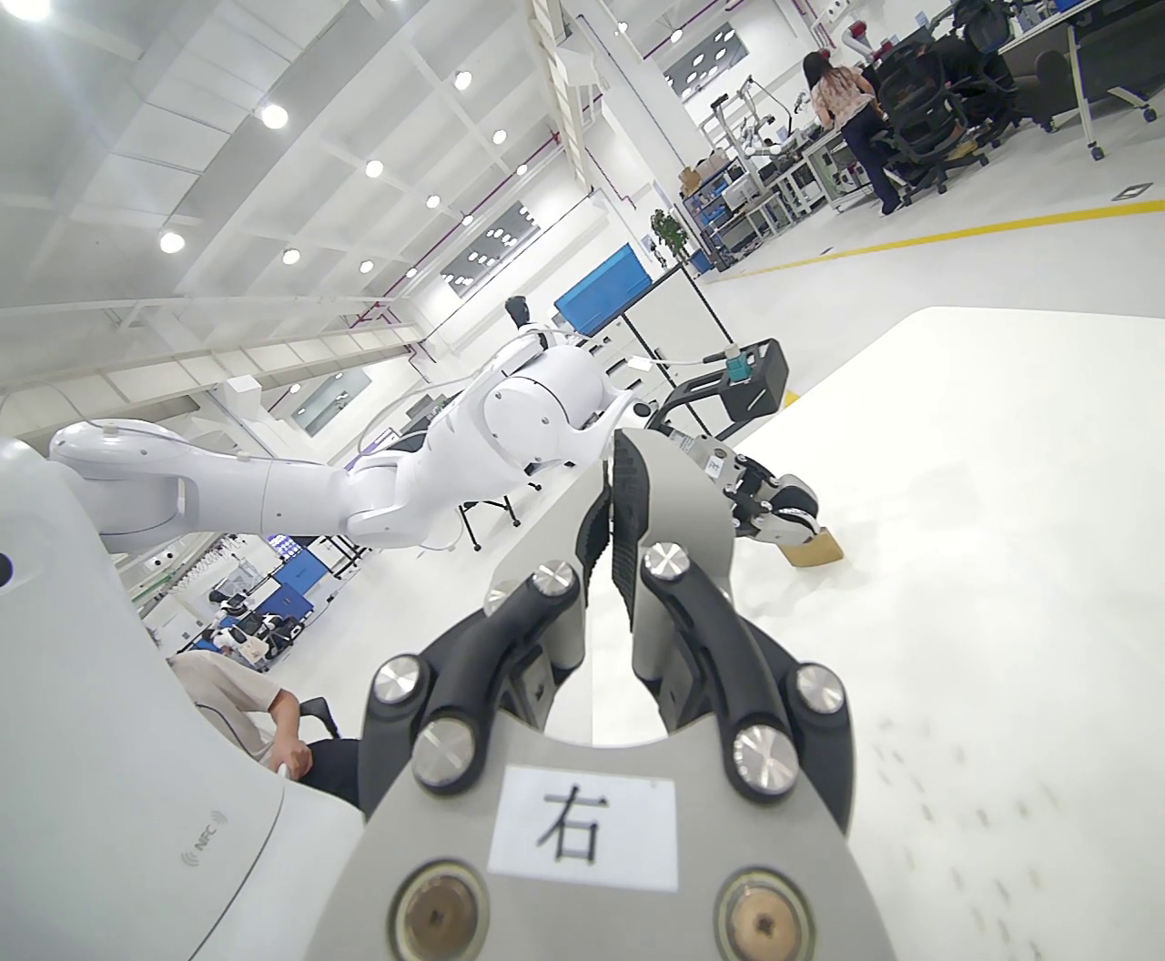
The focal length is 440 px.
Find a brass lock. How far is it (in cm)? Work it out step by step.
Location: (812, 548)
Edges: (790, 564), (835, 541)
Apparent size = √((835 − 790)² + (564 − 541)²) = 51 px
True size ≈ 4.2 cm
Distance = focal length × true size / apparent size = 440 × 4.2 / 51 = 36.2 cm
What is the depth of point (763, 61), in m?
4.710
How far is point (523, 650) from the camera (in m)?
0.077
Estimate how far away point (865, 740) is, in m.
0.238
